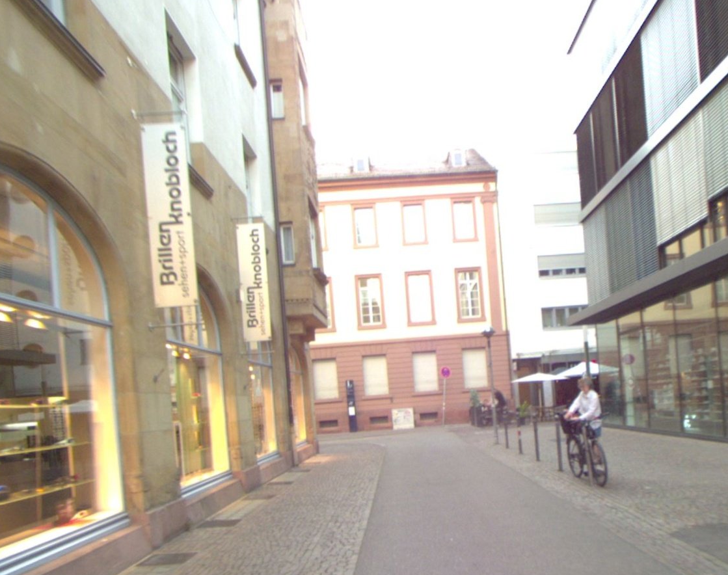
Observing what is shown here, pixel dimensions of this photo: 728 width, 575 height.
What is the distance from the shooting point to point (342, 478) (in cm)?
1268

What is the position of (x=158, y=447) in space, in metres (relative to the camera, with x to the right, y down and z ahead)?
(-2.41, 1.91, 7.15)

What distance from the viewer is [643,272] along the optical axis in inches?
648

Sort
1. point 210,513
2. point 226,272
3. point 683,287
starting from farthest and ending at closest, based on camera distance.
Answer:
point 683,287 → point 226,272 → point 210,513

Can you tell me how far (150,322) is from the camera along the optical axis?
7.52 metres

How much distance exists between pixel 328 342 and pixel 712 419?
872 inches

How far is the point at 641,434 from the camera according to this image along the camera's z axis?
53.7 ft

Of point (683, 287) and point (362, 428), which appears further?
point (362, 428)

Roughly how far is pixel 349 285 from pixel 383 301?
2.03 meters

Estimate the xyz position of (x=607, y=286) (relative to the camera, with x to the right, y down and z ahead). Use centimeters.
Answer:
(802, -7, 1898)

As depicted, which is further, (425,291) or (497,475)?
(425,291)

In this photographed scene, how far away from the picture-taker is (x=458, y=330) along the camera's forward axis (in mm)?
32132

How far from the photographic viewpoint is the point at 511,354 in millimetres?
31609

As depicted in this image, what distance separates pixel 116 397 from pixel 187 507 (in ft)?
7.62

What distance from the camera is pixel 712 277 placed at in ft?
40.9

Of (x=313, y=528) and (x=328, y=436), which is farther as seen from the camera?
(x=328, y=436)

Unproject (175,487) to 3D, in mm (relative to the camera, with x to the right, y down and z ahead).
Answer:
(-2340, 2512, 7411)

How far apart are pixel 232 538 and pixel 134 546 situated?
1.48 meters

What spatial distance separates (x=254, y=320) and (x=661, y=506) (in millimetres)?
7573

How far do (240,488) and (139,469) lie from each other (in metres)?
3.84

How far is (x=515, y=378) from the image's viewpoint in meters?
31.4

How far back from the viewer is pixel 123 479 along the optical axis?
6.40 meters

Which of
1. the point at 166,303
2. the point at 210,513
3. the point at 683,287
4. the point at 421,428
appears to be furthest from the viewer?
the point at 421,428
